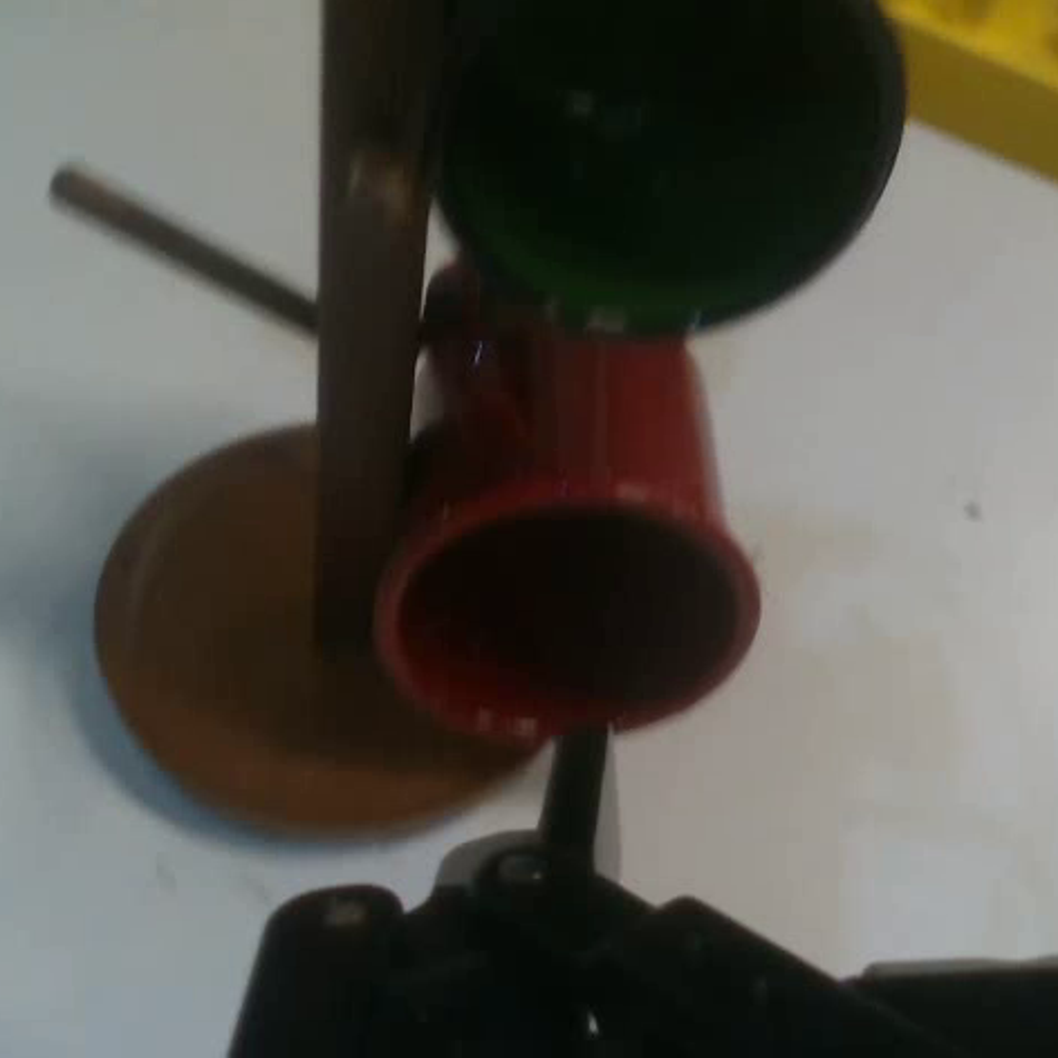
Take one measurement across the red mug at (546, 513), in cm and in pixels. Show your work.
Real size ~ 8.2 cm
Edge pixels: (415, 492), (738, 545)
Size in the image = sqrt((738 - 415)**2 + (545 - 492)**2) = 327 px
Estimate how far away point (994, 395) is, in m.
0.57
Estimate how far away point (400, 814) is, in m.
0.38
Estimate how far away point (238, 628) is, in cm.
40.5
